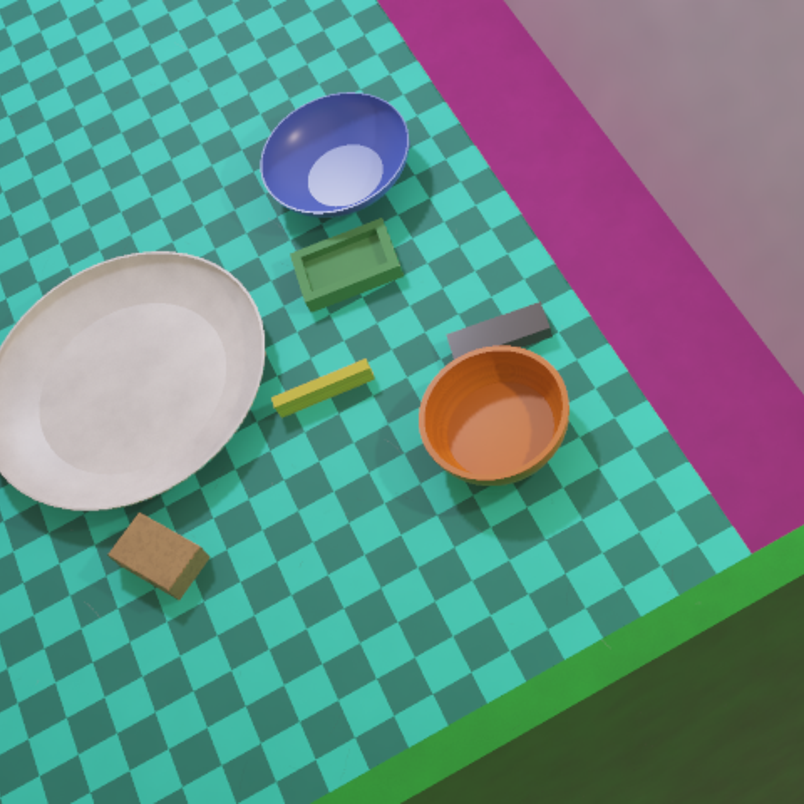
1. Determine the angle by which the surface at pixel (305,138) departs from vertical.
Approx. 50°.
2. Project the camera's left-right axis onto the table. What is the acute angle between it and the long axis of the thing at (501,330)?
Approx. 14°.
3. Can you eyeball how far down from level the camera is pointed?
Approx. 57°.
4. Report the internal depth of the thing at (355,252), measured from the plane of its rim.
Approx. 0.008 m.
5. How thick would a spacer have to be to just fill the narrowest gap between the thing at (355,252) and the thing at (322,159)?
Approx. 0.013 m.
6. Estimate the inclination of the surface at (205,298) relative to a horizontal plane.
Approx. 18°.
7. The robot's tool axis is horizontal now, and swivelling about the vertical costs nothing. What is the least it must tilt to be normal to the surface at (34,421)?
Approx. 77°.
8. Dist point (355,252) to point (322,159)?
Approx. 0.117 m.
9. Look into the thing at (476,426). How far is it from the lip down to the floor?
Approx. 0.029 m.
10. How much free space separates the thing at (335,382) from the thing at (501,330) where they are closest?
Approx. 0.066 m.
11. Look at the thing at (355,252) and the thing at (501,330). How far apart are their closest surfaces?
Approx. 0.082 m.
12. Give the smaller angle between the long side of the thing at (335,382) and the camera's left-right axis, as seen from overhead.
Approx. 18°.
